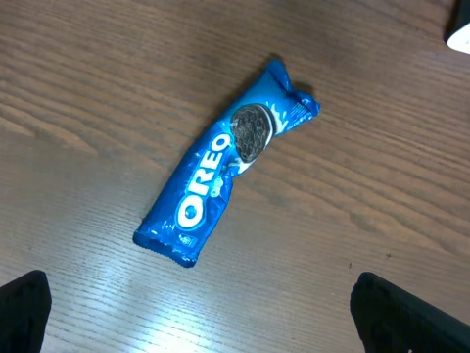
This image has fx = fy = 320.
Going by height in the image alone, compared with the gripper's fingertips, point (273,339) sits lower.
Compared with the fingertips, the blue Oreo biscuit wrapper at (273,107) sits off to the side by 61mm right.
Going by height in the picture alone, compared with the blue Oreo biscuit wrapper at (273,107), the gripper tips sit lower.
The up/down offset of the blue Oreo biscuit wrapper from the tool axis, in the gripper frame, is 9mm up.
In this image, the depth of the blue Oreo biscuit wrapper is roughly 261mm.
